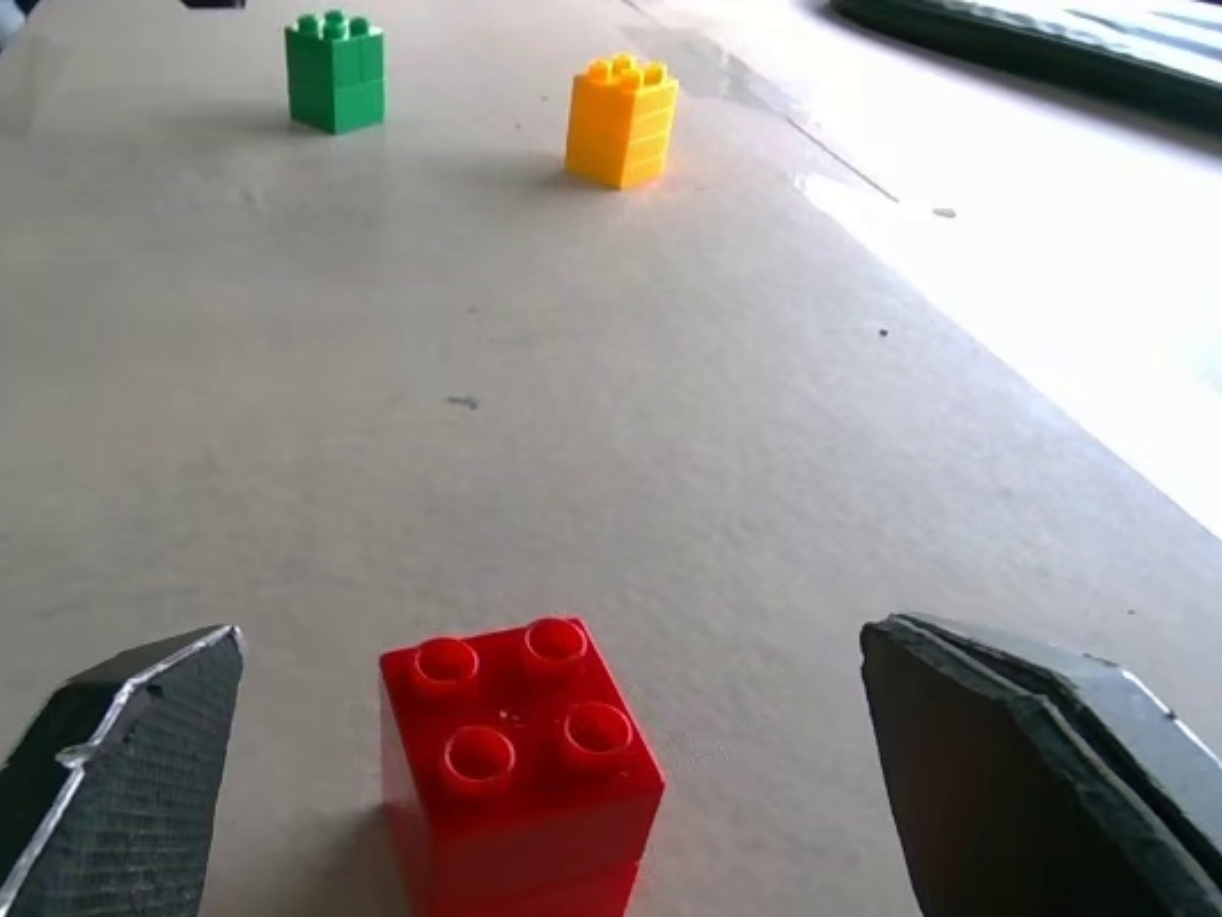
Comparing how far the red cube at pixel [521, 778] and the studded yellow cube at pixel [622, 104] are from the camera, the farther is the studded yellow cube.
